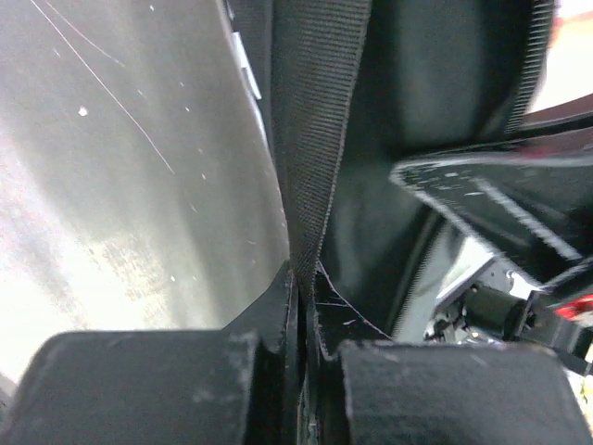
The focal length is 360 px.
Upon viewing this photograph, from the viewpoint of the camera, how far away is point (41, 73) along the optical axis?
0.204m

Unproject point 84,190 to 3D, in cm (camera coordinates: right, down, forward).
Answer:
(-13.7, -2.1, 22.6)

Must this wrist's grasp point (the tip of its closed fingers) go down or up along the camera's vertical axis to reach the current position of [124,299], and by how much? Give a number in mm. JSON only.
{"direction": "down", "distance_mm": 34}

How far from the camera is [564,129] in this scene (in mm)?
127

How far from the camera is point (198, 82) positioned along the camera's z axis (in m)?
0.252

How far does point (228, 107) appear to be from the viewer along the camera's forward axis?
0.266m

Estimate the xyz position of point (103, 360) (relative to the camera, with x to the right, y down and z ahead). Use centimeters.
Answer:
(-1.8, 1.2, 3.3)

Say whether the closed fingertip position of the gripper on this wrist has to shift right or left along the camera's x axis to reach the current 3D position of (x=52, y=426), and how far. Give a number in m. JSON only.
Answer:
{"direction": "left", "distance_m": 0.021}

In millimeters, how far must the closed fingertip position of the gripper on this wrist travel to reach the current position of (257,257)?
158

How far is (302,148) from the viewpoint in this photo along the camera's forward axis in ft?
0.291

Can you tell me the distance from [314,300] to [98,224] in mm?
193

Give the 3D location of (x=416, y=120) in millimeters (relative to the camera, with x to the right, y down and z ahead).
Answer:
(49, -43, 152)

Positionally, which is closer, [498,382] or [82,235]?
[498,382]

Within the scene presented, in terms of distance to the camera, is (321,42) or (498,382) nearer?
(498,382)

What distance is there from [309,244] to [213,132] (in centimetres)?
19.3

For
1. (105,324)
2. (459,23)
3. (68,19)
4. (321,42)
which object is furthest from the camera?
(105,324)

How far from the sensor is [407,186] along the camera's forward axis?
0.169 metres

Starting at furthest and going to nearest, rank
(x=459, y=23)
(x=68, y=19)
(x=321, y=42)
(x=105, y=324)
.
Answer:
(x=105, y=324), (x=68, y=19), (x=459, y=23), (x=321, y=42)

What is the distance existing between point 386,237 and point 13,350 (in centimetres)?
23.5

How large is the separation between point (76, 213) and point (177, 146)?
77 mm

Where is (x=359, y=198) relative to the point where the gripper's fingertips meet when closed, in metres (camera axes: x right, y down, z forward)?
(0.027, -0.031, 0.029)

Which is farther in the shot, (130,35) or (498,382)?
(130,35)

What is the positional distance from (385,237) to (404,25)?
98 mm

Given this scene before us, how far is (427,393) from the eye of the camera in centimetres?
3.1

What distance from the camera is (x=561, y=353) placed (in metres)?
0.357

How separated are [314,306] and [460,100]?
104mm

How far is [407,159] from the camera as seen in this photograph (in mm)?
163
